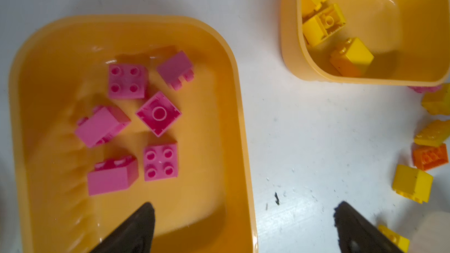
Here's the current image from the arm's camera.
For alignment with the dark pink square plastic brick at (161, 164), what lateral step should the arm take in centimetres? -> 8.3 centimeters left, roughly.
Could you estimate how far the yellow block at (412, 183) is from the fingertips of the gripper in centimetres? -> Estimated at 31.8 centimeters.
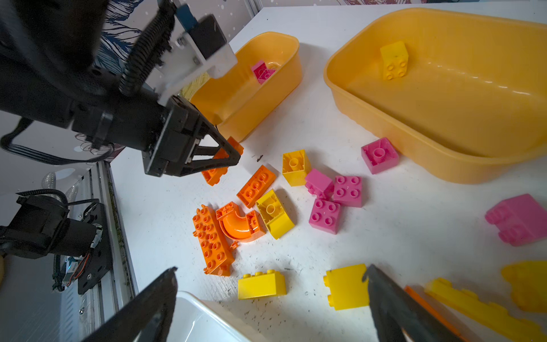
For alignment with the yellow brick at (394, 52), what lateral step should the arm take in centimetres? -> 18.7 centimeters right, roughly.
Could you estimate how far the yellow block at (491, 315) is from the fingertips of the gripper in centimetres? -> Estimated at 17.6 centimeters.
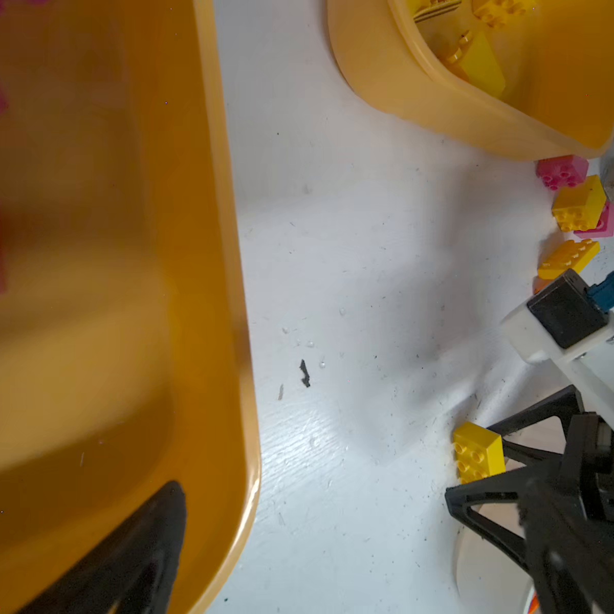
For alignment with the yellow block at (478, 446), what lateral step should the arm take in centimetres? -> 10.0 centimeters right, roughly.
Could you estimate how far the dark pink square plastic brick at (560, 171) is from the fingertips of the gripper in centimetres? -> Estimated at 33.5 centimeters.
